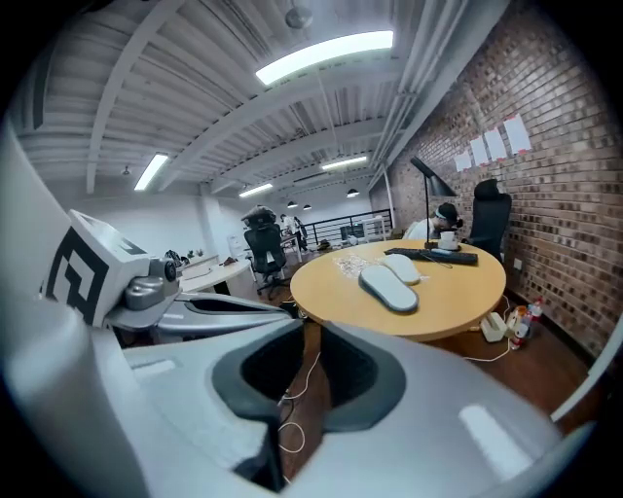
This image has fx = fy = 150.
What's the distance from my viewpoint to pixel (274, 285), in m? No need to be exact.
~2.47 m.
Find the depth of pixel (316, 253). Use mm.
~4413 mm.
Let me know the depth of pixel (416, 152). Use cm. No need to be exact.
~234 cm.
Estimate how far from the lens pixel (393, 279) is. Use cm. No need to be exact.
~43 cm.
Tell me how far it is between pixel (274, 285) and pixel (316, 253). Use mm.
~2148 mm.
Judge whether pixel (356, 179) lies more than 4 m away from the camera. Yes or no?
Yes.
